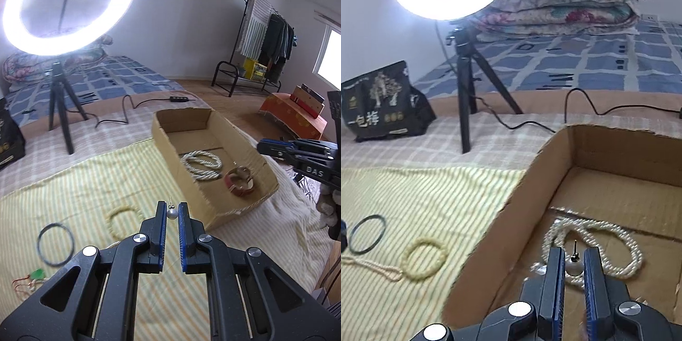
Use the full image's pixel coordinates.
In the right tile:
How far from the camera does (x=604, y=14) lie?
915 millimetres

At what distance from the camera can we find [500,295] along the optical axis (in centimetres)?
23.6

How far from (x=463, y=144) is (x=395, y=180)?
0.427 ft

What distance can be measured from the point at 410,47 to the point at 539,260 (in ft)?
3.086

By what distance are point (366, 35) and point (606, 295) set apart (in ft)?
3.065

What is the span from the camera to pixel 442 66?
3.390 ft

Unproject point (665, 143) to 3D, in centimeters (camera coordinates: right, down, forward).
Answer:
(16.5, -3.1, 26.8)

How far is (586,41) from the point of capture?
90.3 centimetres

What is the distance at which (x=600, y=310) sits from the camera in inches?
2.88

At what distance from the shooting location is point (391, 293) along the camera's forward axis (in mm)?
270

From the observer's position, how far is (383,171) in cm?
46.4

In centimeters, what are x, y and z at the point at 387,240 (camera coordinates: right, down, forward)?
(-16.8, 8.7, 33.4)

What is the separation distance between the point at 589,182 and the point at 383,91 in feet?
1.490

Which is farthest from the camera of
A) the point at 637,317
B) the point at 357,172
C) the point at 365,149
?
the point at 365,149

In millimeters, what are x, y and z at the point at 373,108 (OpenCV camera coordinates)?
(-311, -134, 548)

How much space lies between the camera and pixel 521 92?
1.915ft

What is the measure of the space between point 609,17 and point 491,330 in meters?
1.123

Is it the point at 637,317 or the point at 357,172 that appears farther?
the point at 357,172

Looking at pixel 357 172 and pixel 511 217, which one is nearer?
pixel 511 217

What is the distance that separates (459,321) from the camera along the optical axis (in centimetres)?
19.1

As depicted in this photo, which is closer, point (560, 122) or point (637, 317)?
point (637, 317)

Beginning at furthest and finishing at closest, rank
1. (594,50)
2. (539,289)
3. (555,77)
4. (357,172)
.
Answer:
(594,50) → (555,77) → (357,172) → (539,289)

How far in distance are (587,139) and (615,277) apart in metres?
0.167
